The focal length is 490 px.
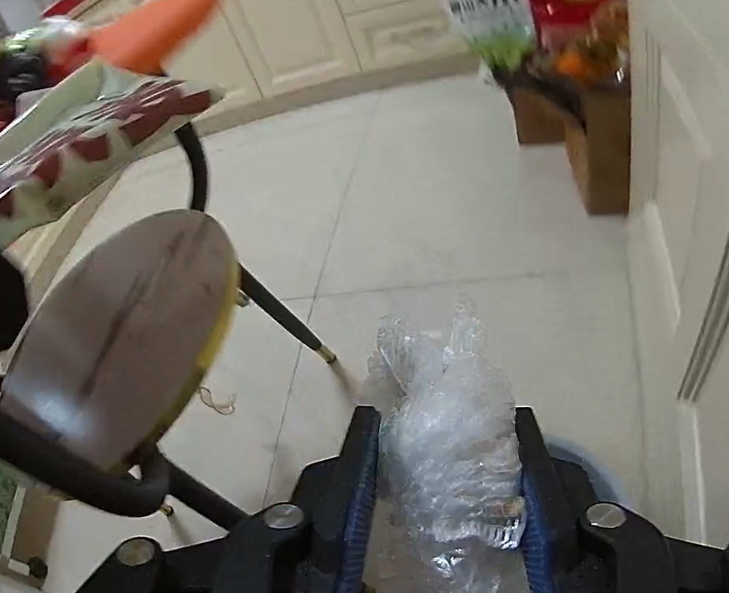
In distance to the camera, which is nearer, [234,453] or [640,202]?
[640,202]

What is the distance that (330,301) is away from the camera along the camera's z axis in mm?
1051

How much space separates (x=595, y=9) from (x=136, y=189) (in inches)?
68.22

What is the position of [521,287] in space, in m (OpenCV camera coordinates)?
(0.297, -0.018, 0.904)

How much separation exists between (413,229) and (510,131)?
16.69 inches

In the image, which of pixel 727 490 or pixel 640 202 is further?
pixel 640 202

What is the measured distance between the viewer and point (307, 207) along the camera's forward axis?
4.260 feet

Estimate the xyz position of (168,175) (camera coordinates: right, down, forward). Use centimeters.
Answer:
(-77.7, -46.6, 179.1)

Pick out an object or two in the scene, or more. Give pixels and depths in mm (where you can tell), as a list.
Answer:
- pale blue round bin (603, 475)
- round stool (122, 328): 477 mm

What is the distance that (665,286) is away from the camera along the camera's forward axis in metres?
0.515

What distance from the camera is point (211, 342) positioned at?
413 millimetres

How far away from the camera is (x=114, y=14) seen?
1.469 meters

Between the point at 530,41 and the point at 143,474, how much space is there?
4.588ft

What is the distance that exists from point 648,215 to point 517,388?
0.351 meters

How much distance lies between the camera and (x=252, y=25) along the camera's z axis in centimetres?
148.3

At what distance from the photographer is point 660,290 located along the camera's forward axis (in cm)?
54.3

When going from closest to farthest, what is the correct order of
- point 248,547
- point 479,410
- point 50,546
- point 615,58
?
1. point 248,547
2. point 479,410
3. point 615,58
4. point 50,546

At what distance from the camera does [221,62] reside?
1.610 metres
